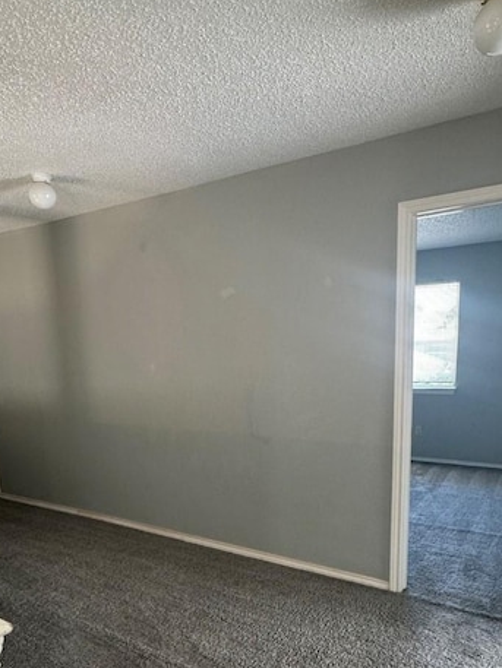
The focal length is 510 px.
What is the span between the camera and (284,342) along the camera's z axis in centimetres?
312

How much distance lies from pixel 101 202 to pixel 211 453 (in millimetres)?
1900

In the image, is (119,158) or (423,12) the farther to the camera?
(119,158)

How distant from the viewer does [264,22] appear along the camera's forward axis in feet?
6.14

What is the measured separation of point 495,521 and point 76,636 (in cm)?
307

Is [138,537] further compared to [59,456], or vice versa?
[59,456]

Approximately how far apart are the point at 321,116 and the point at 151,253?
157cm

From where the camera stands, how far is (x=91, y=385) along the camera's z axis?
4.05m

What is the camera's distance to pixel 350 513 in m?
2.84

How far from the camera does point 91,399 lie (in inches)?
160

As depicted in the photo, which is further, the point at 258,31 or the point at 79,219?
the point at 79,219

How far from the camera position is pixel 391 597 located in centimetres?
258

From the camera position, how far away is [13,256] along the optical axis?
445 cm

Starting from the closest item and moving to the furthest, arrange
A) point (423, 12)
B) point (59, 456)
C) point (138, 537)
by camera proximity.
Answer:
point (423, 12) < point (138, 537) < point (59, 456)

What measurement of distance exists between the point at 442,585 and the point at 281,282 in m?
1.99

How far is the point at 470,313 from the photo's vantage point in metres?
5.48

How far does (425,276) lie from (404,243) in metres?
3.24

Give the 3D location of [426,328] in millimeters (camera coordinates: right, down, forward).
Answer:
(1936, 3, 5775)

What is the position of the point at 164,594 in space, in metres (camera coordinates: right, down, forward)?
(-0.50, 1.51, 2.69)

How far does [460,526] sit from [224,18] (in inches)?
133

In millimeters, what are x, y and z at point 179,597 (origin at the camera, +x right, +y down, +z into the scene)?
(-409, 1503, 2649)

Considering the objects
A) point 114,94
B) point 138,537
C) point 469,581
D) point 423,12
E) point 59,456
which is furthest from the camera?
point 59,456

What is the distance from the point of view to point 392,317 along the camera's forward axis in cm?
275
